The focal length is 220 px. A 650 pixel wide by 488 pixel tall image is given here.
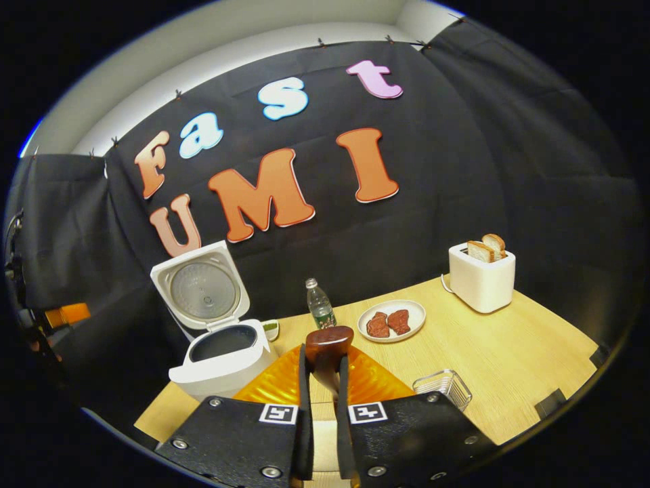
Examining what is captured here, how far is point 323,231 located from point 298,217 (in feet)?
0.345

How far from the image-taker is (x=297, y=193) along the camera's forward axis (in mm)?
732

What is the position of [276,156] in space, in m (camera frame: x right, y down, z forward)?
(-0.169, -0.350, 0.700)

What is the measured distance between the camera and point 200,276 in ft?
1.582

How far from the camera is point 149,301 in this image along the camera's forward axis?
0.810 metres

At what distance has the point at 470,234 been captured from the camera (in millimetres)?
723

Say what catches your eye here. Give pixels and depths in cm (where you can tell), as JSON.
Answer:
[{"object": "table", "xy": [515, 359]}, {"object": "wooden spoon", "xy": [328, 342], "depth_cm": 10.7}, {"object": "clear wire-ribbed container", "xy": [441, 388]}, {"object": "rice cooker", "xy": [222, 352]}]

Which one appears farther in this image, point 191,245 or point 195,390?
point 191,245

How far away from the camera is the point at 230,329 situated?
50.9 centimetres

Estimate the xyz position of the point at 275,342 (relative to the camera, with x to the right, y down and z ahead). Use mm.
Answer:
(-166, 375, 649)

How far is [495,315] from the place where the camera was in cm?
40.4

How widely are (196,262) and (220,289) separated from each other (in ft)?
0.345

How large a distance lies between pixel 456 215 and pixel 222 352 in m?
0.938

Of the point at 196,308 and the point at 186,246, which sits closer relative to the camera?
the point at 196,308

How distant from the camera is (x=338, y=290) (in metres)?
0.818

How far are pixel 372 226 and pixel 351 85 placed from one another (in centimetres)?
63.7

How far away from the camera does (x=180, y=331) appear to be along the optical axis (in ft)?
3.109

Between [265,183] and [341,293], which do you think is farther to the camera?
[341,293]
